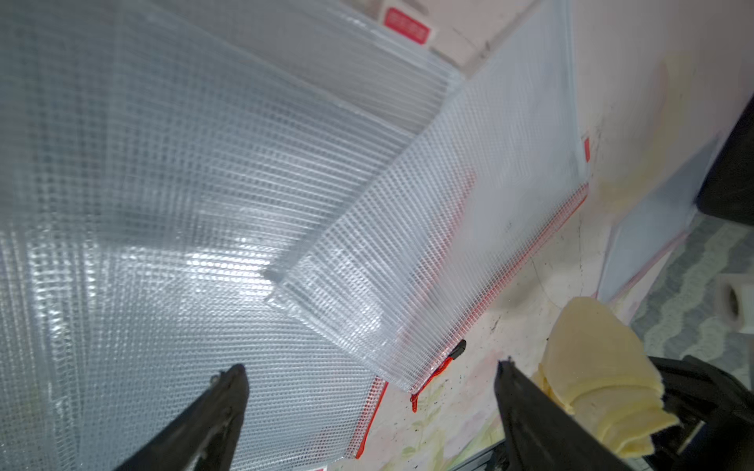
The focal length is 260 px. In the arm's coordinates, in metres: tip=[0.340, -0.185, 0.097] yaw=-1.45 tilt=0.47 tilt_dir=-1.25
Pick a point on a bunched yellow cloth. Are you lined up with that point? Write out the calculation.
Bunched yellow cloth: pixel (600, 367)
Spot straight below the gripper: (323, 289)
Gap right in the image ≈ 0.160 m
Gap up in the image ≈ -0.061 m
Image right, in the arm's axes = (cos(yaw), sin(yaw)) = (cos(-1.45), sin(-1.45)) = (0.121, -0.993)
Image up, in the arm's axes = (-sin(yaw), cos(yaw)) = (0.993, 0.121)
Move = gap right × image right + gap up × image up = 0.160 × (0.121, -0.993) + (-0.061) × (0.993, 0.121) = (-0.041, -0.166) m
Goal = tip + move = (0.340, -0.185) + (-0.041, -0.166) = (0.299, -0.351) m
Distance to move = √((-0.041)² + (-0.166)²) = 0.171 m
Lined up (within 0.02 m)? 0.171 ≥ 0.02, so no
